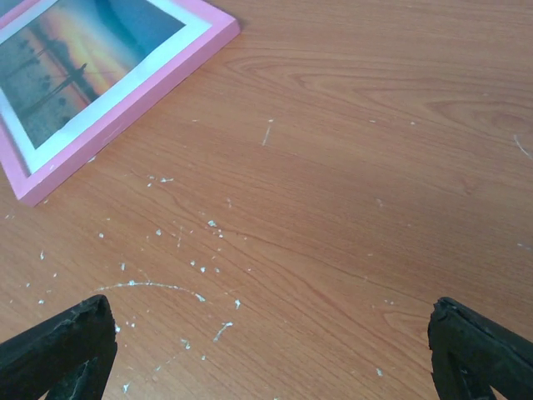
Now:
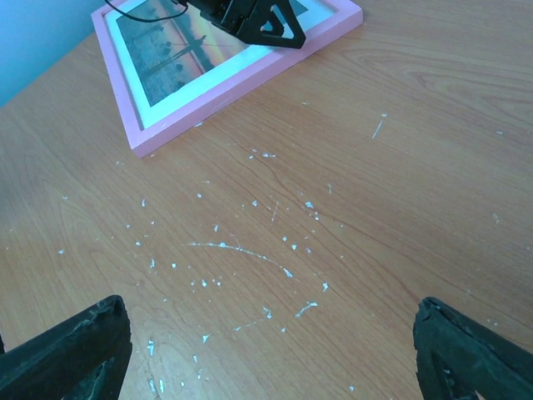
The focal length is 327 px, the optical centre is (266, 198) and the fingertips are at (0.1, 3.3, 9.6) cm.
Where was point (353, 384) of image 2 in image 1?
[276, 395]
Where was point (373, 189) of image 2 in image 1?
[270, 195]
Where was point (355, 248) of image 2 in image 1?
[260, 258]
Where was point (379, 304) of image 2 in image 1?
[290, 309]
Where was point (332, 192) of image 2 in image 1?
[232, 206]
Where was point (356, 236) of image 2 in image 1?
[260, 245]
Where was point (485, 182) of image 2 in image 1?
[366, 170]
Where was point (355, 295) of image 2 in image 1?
[266, 305]
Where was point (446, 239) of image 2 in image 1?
[340, 231]
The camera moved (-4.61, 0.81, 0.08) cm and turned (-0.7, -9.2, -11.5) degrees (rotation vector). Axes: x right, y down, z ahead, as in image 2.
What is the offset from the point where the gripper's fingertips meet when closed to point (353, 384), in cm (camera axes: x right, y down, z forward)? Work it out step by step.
Same point in image 1: (276, 395)
Lens distortion: small
With the camera's turn undone = (276, 395) rotated by (0.7, 9.2, 11.5) degrees = (289, 394)
Shift in x = 289 - 353 = -64 px
Pixels from centre = 289 - 266 = 23 px
Depth = (focal length * move right - pixels from centre * move ahead) / shift = (327 * (-4.61) - 23 * 0.08) / (-64) = (-1507.47 - 1.84) / (-64) = -1509.31 / (-64) = 23.6 cm
Right of the camera ≈ 6.4 cm
Down from the camera ≈ 13.6 cm
From the fingertips = (right, down, depth) - fingertips = (6.4, 13.6, 23.6) - (0.1, 3.3, 9.6) = (6.3, 10.3, 14.0) cm
Is that point where the fingertips would close? no
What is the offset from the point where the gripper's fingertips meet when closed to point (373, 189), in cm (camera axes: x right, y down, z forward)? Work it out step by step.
Same point in image 1: (270, 195)
Lens distortion: small
With the camera's turn undone = (270, 195) rotated by (0.7, 9.2, 11.5) degrees = (324, 197)
Shift in x = 324 - 373 = -49 px
Pixels from centre = 324 - 266 = 58 px
Depth = (focal length * move right - pixels from centre * move ahead) / shift = (327 * (-4.61) - 58 * 0.08) / (-49) = (-1507.47 - 4.64) / (-49) = -1512.11 / (-49) = 30.9 cm
Right of the camera = (x - centre x) * depth / focal length = (373 - 266) * 30.9 / 327 = 10.1 cm
Down from the camera = (y - centre y) * depth / focal length = (189 - 198) * 30.9 / 327 = -0.9 cm
From the fingertips = (right, down, depth) - fingertips = (10.1, -0.9, 30.9) - (0.1, 3.3, 9.6) = (10.0, -4.2, 21.3) cm
Is that point where the fingertips would close? no
